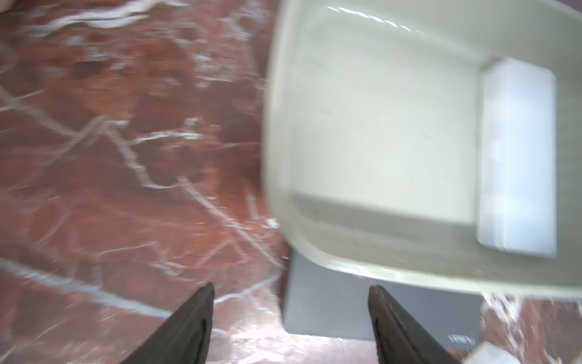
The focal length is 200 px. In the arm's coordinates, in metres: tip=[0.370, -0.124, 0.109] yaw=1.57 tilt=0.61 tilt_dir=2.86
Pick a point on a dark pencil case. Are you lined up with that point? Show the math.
Dark pencil case: at (362, 311)
Going straight down, the gripper lands at: (270, 250)
Offset right in the image ≈ 0.078 m
Offset up in the image ≈ -0.047 m
Image right, in the arm's axes = (cos(yaw), sin(yaw)) = (cos(1.57), sin(1.57)) = (0.001, 1.000)
Image up, in the arm's axes = (-sin(yaw), cos(yaw)) = (-1.000, 0.001)
Move = offset right × image right + offset up × image up = 0.078 × (0.001, 1.000) + (-0.047) × (-1.000, 0.001) = (0.047, 0.078) m
Target = tip + move = (0.370, -0.124) + (0.047, 0.078) = (0.417, -0.046) m
Length of the move = √(0.047² + 0.078²) = 0.091 m
Lined up (within 0.02 m)? 0.091 ≥ 0.02, so no
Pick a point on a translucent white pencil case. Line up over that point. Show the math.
Translucent white pencil case: at (516, 157)
Going straight down, the gripper lands at: (270, 250)
Offset right in the image ≈ 0.258 m
Offset up in the image ≈ 0.085 m
Image right, in the arm's axes = (cos(yaw), sin(yaw)) = (cos(1.57), sin(1.57)) = (0.001, 1.000)
Image up, in the arm's axes = (-sin(yaw), cos(yaw)) = (-1.000, 0.001)
Move = offset right × image right + offset up × image up = 0.258 × (0.001, 1.000) + 0.085 × (-1.000, 0.001) = (-0.085, 0.258) m
Target = tip + move = (0.370, -0.124) + (-0.085, 0.258) = (0.285, 0.134) m
Length of the move = √((-0.085)² + 0.258²) = 0.272 m
Lined up already (within 0.02 m)? 0.272 ≥ 0.02, so no
